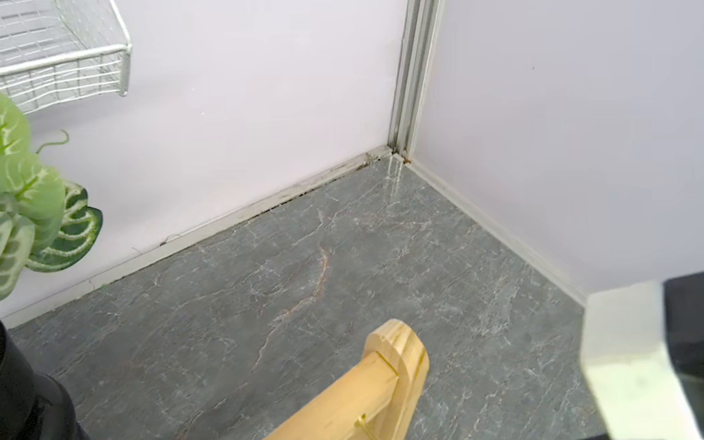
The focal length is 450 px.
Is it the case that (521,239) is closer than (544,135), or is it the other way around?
(544,135)

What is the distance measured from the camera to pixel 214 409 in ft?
1.439

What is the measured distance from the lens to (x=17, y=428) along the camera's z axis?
0.288 metres

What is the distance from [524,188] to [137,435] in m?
0.560

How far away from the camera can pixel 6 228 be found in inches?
10.06

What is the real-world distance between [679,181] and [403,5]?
0.419 metres

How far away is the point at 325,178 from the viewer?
709 millimetres

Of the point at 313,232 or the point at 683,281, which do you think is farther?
the point at 313,232

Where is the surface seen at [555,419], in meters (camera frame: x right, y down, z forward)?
(0.217, 0.199, 0.459)

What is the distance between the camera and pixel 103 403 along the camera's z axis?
43.4 cm

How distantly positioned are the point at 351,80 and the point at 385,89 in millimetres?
84

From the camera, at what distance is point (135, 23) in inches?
17.91

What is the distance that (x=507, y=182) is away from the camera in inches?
26.37

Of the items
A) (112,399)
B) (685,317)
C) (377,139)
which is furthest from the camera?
(377,139)

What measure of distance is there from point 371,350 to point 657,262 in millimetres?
501

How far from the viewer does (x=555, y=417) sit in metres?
0.461

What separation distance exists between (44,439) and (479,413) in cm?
38.6

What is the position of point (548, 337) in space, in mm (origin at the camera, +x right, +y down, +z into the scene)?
(239, 134, 532)

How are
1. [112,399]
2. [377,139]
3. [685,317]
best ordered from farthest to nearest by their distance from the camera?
[377,139], [112,399], [685,317]

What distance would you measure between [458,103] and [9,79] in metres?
0.571

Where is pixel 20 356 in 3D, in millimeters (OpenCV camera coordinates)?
(-222, 86, 298)

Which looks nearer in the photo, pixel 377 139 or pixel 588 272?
pixel 588 272

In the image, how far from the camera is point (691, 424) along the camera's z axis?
0.103 m
